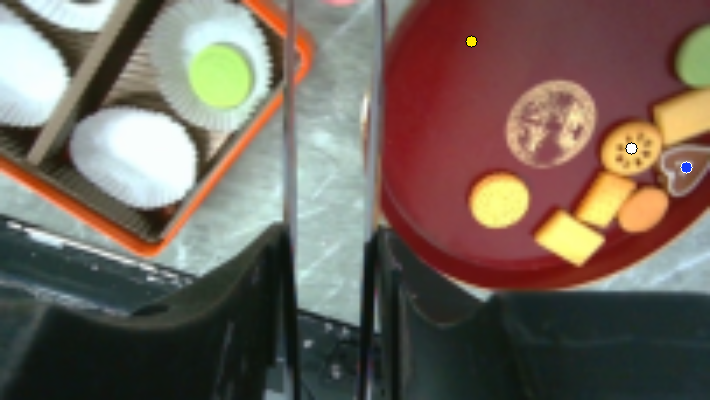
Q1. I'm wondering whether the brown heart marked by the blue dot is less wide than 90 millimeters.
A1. Yes

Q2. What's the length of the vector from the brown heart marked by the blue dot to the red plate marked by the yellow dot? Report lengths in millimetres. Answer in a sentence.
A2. Taking depth into account, the brown heart marked by the blue dot and the red plate marked by the yellow dot are 211 millimeters apart.

